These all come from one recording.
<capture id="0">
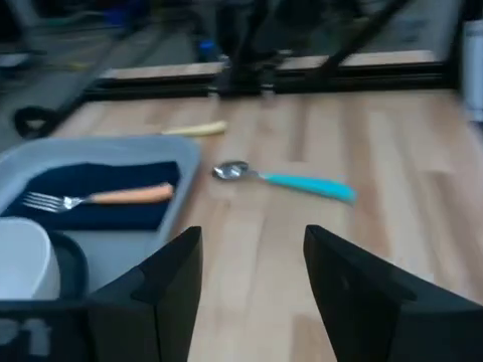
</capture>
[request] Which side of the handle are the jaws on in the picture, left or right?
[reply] right
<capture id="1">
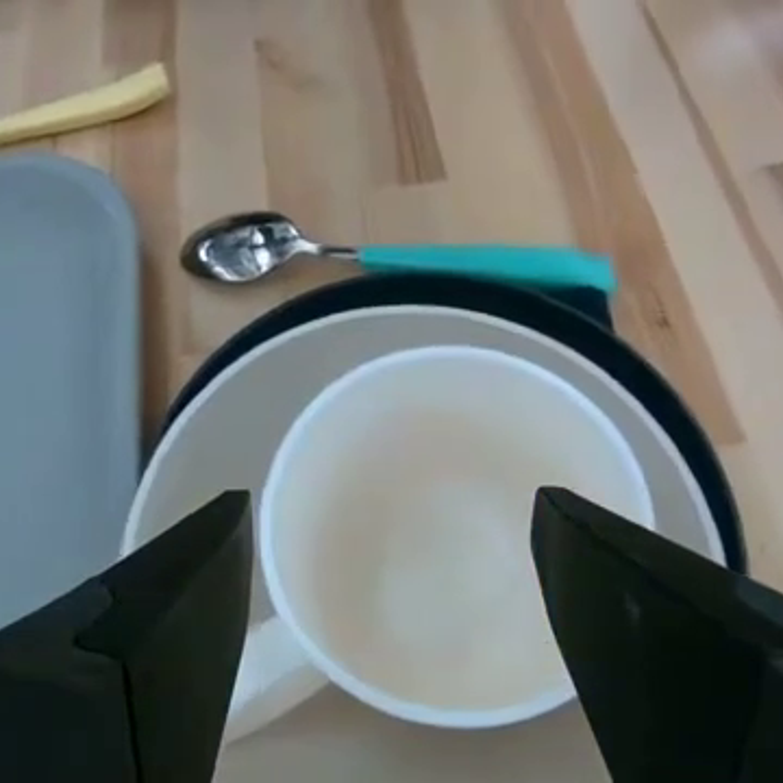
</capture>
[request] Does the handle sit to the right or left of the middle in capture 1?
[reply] left
